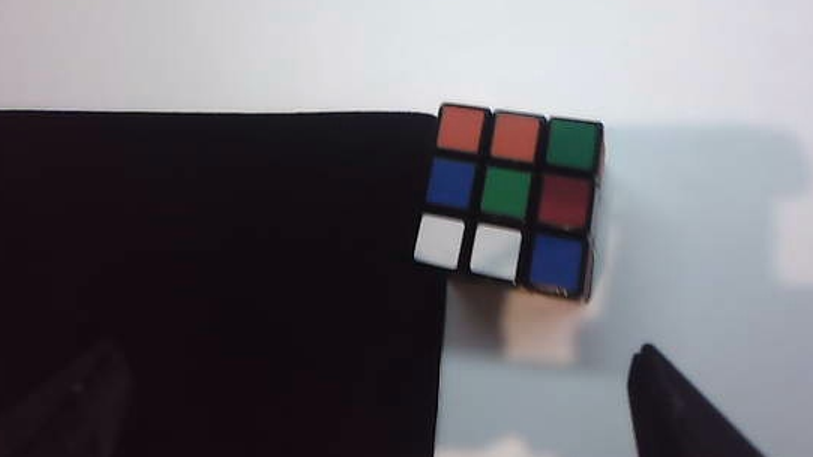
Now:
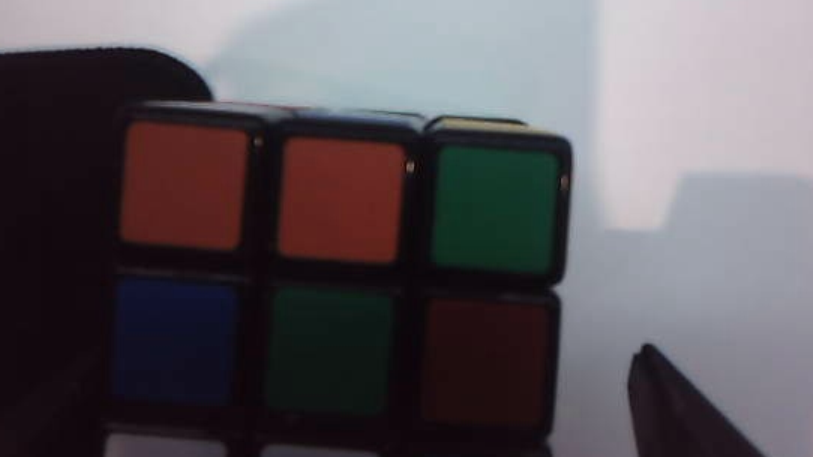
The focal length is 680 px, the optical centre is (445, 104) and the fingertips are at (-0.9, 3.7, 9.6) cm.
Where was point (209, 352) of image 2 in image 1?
[462, 188]
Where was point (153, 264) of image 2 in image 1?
[447, 156]
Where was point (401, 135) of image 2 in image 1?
[538, 116]
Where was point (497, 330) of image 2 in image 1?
[569, 190]
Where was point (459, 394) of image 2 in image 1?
[553, 213]
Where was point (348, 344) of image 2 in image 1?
[512, 189]
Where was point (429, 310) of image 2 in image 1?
[544, 180]
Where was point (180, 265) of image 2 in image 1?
[456, 157]
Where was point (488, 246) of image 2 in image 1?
[568, 158]
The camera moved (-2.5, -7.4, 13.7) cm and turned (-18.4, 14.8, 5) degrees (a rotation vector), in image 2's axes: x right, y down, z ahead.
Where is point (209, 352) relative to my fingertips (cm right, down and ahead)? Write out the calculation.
Same point in image 1: (462, 188)
Lens distortion: small
Without the rotation = (462, 188) rotated by (18.4, -14.8, -5) degrees = (279, -28)
Parallax in y = -28 - 352 = -380 px
Pixels from centre = -28 - 104 = -132 px
Depth = (focal length * move down - pixels from centre * move ahead) / parallax = (680 * (-7.4) - (-132) * 13.7) / (-380) = (-5032 - (-1808.4)) / (-380) = -3223.6 / (-380) = 8.5 cm
Right of the camera = (x - centre x) * depth / focal length = (209 - 445) * 8.5 / 680 = -3.0 cm
Down from the camera = (y - centre y) * depth / focal length = (352 - 104) * 8.5 / 680 = 3.1 cm
From the fingertips = (right, down, depth) - fingertips = (-3.0, 3.1, 8.5) - (-0.9, 3.7, 9.6) = (-2.1, -0.6, -1.1) cm
Would the fingertips close on that exact spot? maybe
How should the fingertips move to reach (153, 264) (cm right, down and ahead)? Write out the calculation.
Same point in image 1: (447, 156)
Lens distortion: small
Without the rotation = (447, 156) rotated by (18.4, -14.8, -5) degrees = (258, -61)
Parallax in y = -61 - 264 = -325 px
Pixels from centre = -61 - 104 = -165 px
Depth = (focal length * move down - pixels from centre * move ahead) / parallax = (680 * (-7.4) - (-165) * 13.7) / (-325) = (-5032 - (-2260.5)) / (-325) = -2771.5 / (-325) = 8.5 cm
Right of the camera = (x - centre x) * depth / focal length = (153 - 445) * 8.5 / 680 = -3.6 cm
Down from the camera = (y - centre y) * depth / focal length = (264 - 104) * 8.5 / 680 = 2.0 cm
From the fingertips = (right, down, depth) - fingertips = (-3.6, 2.0, 8.5) - (-0.9, 3.7, 9.6) = (-2.7, -1.7, -1.1) cm
Would the fingertips close on that exact spot? no
